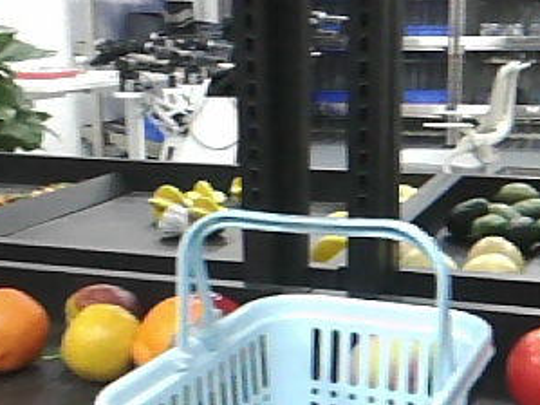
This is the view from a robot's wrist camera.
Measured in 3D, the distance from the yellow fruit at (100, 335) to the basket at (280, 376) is 0.279 m.
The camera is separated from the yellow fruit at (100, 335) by 0.929 m.
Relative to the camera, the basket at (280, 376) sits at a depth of 0.737 m.
